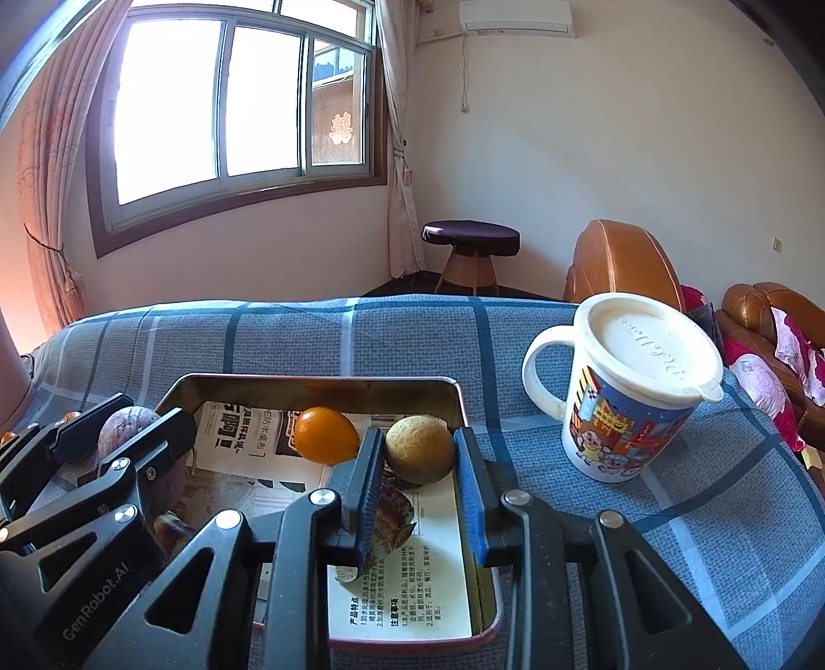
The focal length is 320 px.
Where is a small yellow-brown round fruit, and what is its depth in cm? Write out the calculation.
Pixel: (419, 442)
Opposite edges: (420, 415), (420, 484)
Size in the image = 484 - 415 = 69 px
Real size ≈ 2.5 cm
Depth = focal length * real size / size in the image = 320 * 2.5 / 69 = 11.6 cm
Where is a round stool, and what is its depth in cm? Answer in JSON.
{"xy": [477, 240], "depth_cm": 167.7}
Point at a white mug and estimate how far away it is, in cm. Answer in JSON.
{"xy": [645, 364], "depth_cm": 13.5}
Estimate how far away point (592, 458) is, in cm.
16.9
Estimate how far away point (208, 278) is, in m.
1.108
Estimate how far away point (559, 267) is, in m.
2.061
